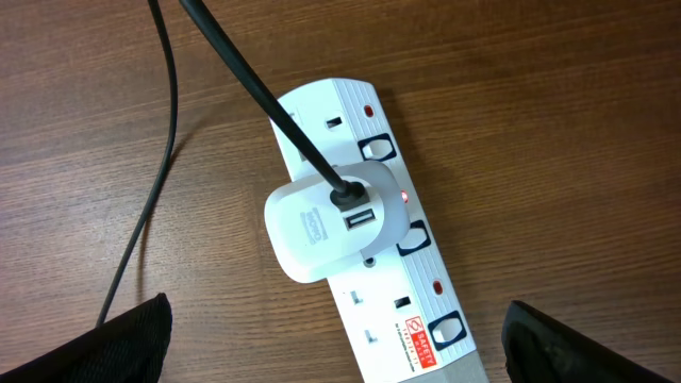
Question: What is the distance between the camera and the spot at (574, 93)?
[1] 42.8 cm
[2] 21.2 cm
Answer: [2]

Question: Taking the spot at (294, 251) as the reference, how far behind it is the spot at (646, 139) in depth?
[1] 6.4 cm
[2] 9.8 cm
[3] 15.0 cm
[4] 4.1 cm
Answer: [4]

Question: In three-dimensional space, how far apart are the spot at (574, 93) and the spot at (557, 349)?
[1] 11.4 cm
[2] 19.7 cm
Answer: [2]

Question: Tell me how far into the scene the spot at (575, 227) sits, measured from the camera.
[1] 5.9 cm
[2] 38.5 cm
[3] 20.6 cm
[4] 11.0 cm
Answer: [3]

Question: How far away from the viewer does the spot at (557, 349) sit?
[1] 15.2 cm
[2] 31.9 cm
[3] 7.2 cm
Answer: [3]

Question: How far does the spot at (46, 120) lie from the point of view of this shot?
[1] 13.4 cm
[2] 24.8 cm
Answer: [2]

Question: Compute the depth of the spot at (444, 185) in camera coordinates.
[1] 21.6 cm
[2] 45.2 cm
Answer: [1]

